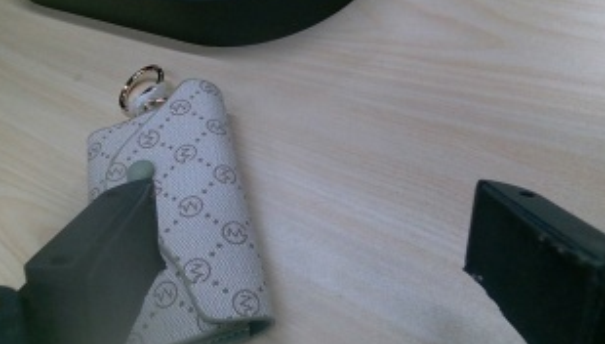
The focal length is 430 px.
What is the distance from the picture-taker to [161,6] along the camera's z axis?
217 millimetres

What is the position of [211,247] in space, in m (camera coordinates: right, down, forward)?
(-0.029, 0.024, 0.134)

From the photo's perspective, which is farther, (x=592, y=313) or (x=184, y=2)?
(x=184, y=2)

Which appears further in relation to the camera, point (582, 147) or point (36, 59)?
point (36, 59)

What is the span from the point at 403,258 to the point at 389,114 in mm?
64

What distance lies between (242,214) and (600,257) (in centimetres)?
10.4

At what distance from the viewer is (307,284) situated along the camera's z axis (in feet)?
0.490

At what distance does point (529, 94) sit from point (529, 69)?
1.4cm

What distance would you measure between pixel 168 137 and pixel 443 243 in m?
0.108

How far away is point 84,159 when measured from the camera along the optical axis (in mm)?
200

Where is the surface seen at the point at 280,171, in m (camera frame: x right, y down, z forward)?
(-0.010, 0.000, 0.177)

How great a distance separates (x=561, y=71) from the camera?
6.97 inches

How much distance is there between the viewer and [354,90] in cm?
19.2

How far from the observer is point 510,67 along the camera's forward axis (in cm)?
18.3

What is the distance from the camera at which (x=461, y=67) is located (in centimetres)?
18.8

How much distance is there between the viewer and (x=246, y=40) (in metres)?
0.219

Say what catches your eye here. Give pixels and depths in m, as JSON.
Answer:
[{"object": "pouch", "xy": [194, 206], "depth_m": 0.143}]

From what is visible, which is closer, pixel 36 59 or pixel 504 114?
pixel 504 114
